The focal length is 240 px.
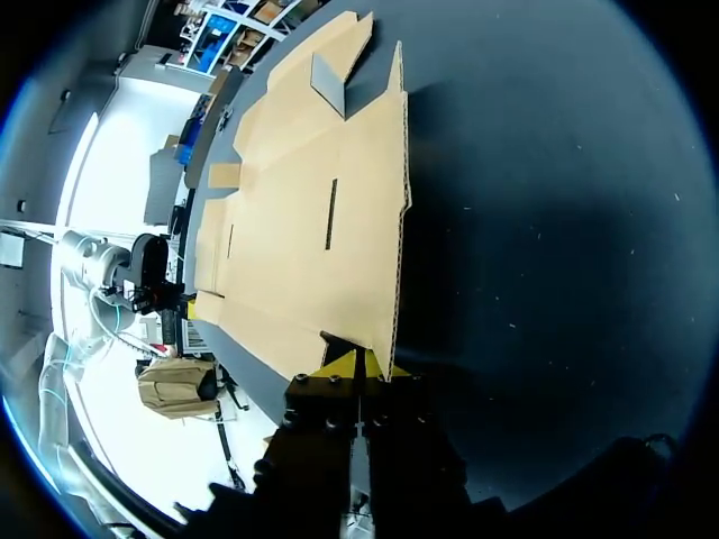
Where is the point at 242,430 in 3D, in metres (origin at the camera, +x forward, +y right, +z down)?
(2.105, -1.454, 1.950)

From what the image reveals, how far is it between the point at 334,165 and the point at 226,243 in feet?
0.68

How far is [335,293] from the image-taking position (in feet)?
0.40

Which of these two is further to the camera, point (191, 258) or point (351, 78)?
point (191, 258)

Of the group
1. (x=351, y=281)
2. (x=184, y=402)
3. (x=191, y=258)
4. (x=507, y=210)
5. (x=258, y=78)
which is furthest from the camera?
(x=184, y=402)

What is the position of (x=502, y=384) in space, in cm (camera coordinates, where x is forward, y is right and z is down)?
(6.7, 5.1, 4.1)

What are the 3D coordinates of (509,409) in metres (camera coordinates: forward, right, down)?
(0.063, 0.054, 0.051)

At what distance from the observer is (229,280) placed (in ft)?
0.80

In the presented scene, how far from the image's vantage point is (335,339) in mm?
118

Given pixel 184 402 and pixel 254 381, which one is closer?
pixel 254 381

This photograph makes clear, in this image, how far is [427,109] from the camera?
9.7 cm

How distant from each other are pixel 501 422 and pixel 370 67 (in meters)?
0.22

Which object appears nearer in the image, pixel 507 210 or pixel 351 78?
pixel 507 210

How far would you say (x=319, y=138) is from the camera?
15.4cm

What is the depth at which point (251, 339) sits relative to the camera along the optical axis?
0.18 m

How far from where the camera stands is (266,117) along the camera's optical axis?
24.1 cm

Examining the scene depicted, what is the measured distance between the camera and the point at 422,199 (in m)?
0.10

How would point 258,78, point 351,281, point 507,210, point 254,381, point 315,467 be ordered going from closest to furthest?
point 315,467 → point 507,210 → point 351,281 → point 254,381 → point 258,78

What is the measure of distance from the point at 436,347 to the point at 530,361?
3.8cm

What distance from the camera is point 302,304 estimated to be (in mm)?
139

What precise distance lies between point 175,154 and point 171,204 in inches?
31.07

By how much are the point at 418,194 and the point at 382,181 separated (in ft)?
0.06

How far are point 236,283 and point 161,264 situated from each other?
172 mm
